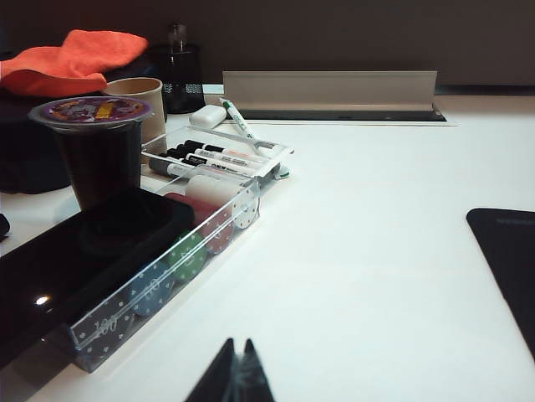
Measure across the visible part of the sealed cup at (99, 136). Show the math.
Actual size: about 9.1 cm
Edges: (84, 97), (121, 189)
Size in the image = sqrt((121 - 84)^2 + (189 - 97)^2) = 99 px
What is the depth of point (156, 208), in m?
0.290
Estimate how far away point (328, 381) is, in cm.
22.8
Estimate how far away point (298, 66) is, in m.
0.678
